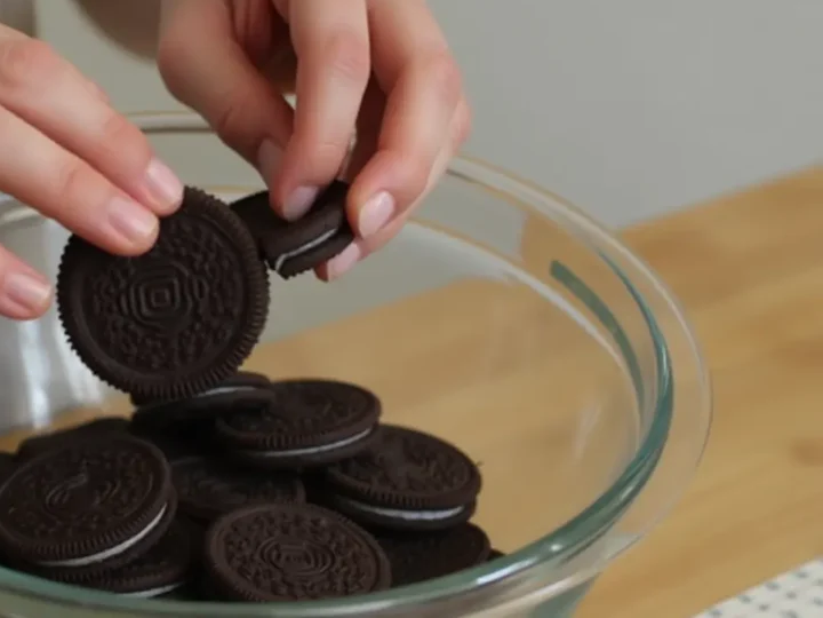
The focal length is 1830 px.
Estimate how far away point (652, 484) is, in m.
0.373
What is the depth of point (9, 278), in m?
0.354
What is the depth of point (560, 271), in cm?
45.9
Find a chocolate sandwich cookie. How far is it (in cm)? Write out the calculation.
Position in the image: (168, 303)
Endpoints: (72, 346), (261, 261)
Apparent span = √((261 − 72)² + (346 − 261)²) = 207 px
Actual span ≈ 4.5 cm
Distance from the camera = focal length × actual span / apparent span = 1830 × 4.5 / 207 = 39.8 cm
